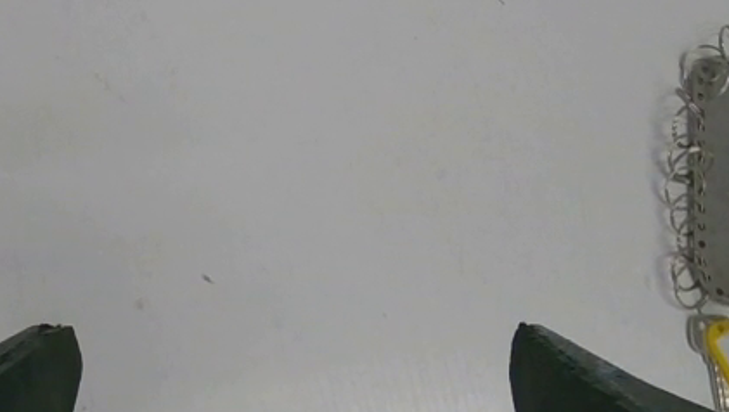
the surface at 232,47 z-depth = 416 mm.
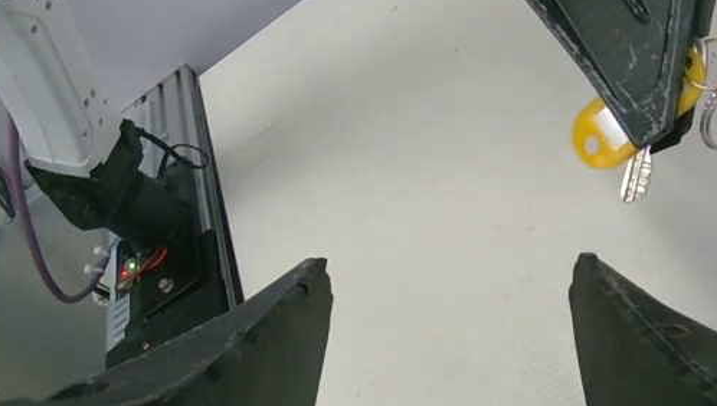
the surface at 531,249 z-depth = 415 mm.
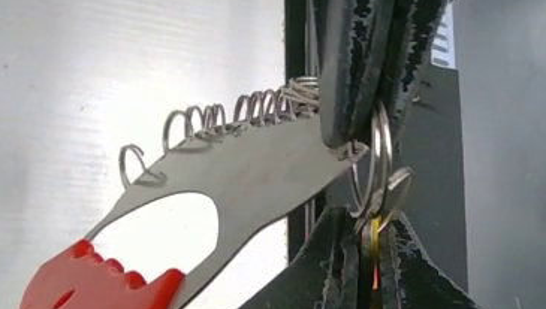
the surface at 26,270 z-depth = 312 mm.
